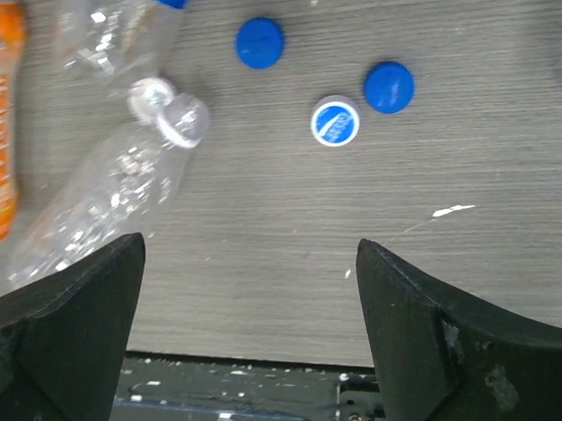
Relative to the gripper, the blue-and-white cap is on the right.
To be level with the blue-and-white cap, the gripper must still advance 12.8 centimeters.
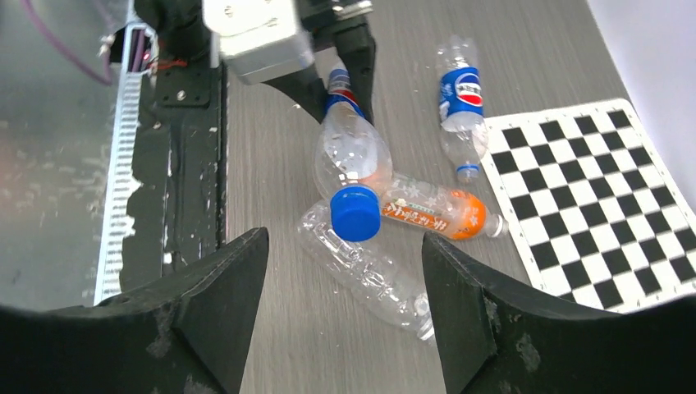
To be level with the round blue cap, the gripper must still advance 4.3 centimeters.
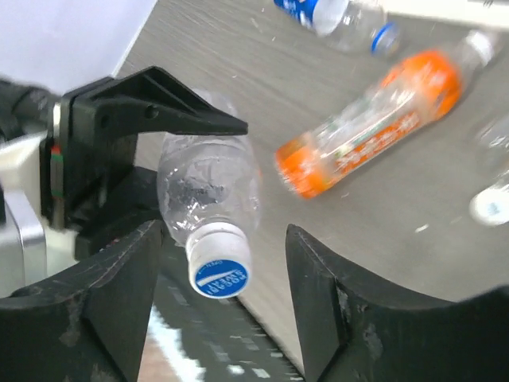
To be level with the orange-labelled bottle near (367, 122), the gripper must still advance 16.5 centimeters.
